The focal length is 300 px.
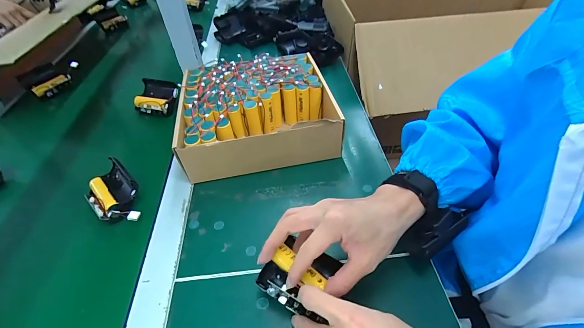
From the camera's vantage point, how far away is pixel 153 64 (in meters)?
1.123

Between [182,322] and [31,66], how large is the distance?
2.331ft

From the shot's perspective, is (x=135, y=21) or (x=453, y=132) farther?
(x=135, y=21)

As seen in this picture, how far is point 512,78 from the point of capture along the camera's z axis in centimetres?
29.5

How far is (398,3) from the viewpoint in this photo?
2.864 feet

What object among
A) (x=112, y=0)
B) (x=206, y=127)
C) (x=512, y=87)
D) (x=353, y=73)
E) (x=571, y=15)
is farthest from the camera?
(x=112, y=0)

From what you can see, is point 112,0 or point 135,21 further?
point 112,0

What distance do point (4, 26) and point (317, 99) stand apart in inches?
39.28

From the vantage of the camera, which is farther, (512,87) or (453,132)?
(453,132)

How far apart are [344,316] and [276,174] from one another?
259mm

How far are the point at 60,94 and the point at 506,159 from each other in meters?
0.855

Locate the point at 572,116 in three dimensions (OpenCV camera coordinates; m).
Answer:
(0.171, -0.029, 0.182)

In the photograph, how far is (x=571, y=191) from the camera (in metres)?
0.185

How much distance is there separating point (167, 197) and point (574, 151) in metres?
0.439

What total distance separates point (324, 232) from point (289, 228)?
0.135 ft

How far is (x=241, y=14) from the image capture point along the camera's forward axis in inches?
34.34

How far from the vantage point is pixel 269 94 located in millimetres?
481

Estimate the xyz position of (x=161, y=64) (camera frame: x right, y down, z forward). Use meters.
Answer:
(-0.502, -0.384, 1.146)

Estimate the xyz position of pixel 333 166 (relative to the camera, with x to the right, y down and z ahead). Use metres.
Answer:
(0.065, 0.003, 0.460)

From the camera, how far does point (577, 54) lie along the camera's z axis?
218mm

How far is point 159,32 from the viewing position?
1.216 meters

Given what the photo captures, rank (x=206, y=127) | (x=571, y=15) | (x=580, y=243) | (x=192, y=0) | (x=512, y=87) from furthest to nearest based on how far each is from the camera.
(x=192, y=0) > (x=206, y=127) > (x=512, y=87) > (x=571, y=15) > (x=580, y=243)

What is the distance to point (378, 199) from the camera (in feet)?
0.992
